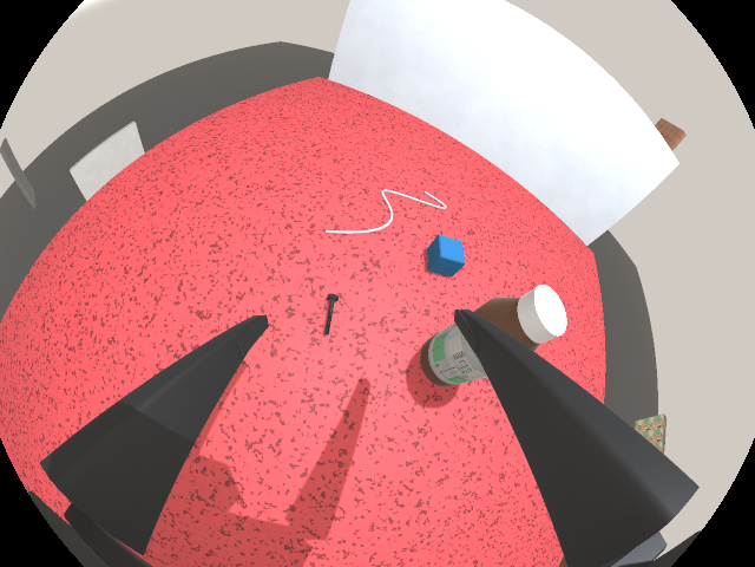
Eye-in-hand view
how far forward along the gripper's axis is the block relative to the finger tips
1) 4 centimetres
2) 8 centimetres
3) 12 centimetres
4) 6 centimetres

3

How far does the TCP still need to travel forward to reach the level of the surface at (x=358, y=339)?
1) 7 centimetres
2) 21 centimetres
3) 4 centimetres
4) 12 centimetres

1

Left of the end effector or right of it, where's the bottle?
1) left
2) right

2

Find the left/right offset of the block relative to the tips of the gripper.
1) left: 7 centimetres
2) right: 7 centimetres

2

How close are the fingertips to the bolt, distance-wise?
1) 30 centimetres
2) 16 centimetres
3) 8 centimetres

3

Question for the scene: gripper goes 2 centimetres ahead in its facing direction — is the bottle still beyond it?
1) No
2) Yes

1

